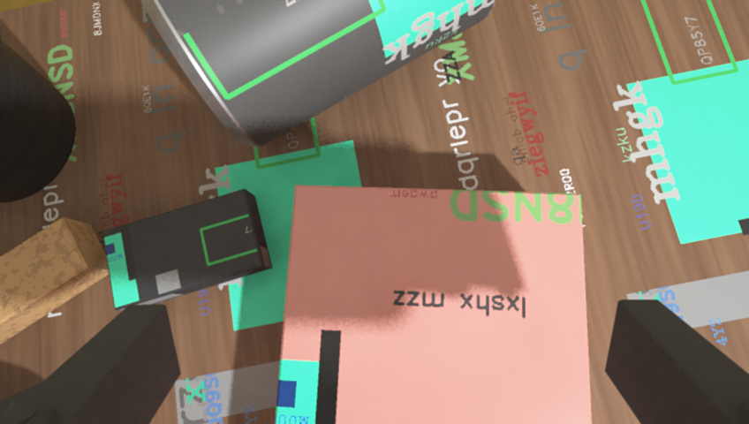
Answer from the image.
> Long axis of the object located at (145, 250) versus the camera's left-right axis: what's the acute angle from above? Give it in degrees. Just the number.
16
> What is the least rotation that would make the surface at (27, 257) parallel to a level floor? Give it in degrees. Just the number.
0
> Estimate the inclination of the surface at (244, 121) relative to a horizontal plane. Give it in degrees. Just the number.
73
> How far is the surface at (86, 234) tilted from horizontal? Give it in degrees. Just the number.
90
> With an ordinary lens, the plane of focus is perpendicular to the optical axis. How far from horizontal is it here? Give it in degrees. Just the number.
12
